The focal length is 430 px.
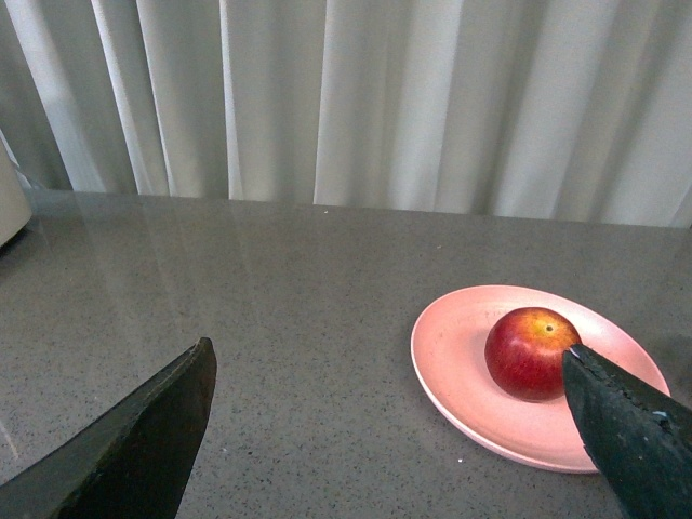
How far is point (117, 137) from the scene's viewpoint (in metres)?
0.757

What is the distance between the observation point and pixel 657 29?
572 millimetres

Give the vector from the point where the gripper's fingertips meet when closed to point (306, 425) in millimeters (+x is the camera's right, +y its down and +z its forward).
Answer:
(-42, 114, 264)

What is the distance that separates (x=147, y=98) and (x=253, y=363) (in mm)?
497

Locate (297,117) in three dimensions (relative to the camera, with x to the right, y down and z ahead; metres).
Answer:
(-0.076, -0.237, 0.687)

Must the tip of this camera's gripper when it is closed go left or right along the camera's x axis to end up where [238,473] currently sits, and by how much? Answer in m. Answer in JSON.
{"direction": "left", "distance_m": 0.091}

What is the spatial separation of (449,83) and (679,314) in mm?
412

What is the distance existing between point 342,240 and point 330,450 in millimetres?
356

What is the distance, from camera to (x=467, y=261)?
59.7 cm

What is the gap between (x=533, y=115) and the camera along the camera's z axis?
632 mm

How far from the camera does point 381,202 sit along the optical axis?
0.757 meters

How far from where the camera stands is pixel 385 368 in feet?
1.386

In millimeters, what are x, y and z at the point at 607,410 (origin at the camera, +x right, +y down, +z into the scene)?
(52, 29, 84)

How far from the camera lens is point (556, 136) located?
64.0 centimetres

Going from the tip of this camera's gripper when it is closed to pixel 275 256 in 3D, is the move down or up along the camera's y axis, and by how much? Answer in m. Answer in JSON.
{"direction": "up", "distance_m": 0.034}

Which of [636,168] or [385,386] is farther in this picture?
[636,168]

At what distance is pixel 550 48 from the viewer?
581mm

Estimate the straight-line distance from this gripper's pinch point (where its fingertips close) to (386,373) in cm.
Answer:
32.6

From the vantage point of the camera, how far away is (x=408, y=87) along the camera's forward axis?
63.7 centimetres

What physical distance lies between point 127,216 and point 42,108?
251mm

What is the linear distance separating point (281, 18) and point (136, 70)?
0.240 m

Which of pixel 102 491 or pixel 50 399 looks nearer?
pixel 102 491

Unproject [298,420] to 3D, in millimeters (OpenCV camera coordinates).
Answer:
(-40, 133, 371)

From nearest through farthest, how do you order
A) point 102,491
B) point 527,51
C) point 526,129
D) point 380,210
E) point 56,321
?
point 102,491, point 56,321, point 527,51, point 526,129, point 380,210

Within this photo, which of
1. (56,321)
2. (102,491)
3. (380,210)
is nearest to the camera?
(102,491)

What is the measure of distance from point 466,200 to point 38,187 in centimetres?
80.4

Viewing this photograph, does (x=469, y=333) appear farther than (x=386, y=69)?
No
